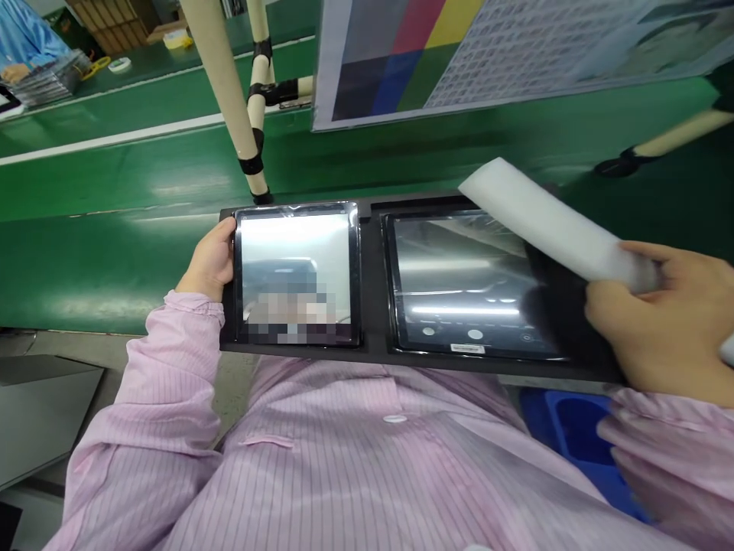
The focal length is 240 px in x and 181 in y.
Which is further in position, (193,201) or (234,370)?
(234,370)

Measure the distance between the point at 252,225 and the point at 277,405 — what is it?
0.28 m

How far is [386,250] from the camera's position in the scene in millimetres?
385

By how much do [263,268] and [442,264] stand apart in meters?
0.23

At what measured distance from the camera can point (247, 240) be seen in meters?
0.29

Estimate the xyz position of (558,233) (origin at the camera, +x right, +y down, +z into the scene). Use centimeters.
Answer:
(17.4, -6.0, 36.4)

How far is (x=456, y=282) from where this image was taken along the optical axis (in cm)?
38.5

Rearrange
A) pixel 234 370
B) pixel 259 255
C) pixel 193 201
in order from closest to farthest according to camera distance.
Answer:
pixel 259 255
pixel 193 201
pixel 234 370

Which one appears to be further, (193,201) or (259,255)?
(193,201)

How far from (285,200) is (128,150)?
452 mm

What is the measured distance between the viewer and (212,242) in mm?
256

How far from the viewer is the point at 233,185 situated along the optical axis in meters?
0.42

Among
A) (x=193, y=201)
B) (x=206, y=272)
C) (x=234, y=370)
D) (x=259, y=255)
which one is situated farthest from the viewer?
(x=234, y=370)

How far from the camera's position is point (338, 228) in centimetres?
32.1

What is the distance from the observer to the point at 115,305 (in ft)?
0.94

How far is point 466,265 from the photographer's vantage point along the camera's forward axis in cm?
40.0

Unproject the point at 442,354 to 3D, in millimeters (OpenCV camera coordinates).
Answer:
(76, 121, 354)

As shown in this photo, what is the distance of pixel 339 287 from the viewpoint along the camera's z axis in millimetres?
323

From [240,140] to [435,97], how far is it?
0.20 m

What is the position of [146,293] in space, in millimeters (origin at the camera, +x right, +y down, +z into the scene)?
(-359, 46, 307)

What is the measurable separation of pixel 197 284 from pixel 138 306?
0.606 feet

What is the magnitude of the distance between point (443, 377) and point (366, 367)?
0.385ft
